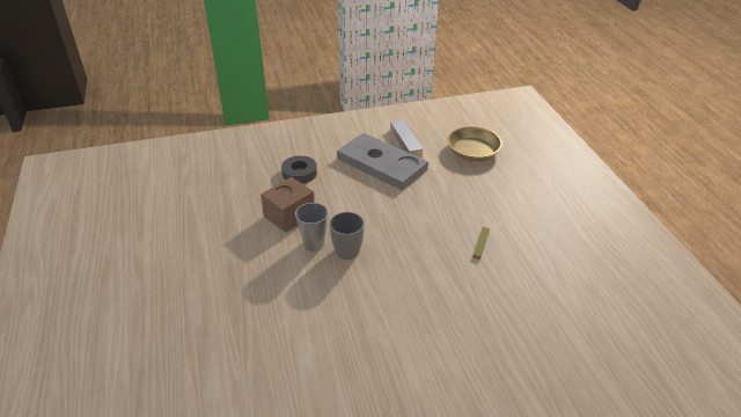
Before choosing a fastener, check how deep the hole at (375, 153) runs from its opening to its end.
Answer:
~0.014 meters
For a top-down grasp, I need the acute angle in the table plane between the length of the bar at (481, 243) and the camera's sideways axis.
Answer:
~70 deg
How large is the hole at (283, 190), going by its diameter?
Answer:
~0.031 meters
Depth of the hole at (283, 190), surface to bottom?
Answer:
~0.004 meters
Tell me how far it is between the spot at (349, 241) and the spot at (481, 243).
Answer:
~0.230 meters
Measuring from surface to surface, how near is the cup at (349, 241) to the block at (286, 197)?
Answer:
~0.084 meters
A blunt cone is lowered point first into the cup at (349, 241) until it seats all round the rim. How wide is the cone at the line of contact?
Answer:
~0.052 meters
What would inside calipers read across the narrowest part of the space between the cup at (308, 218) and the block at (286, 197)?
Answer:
~0.032 meters
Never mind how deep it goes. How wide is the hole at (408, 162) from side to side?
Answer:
~0.042 meters
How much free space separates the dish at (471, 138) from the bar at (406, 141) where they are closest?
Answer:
~0.054 meters
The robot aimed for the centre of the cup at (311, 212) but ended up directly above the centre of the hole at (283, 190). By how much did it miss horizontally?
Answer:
~0.098 meters
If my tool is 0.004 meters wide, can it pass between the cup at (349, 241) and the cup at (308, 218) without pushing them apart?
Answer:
yes
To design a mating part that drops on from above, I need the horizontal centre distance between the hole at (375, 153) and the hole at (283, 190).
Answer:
~0.228 meters
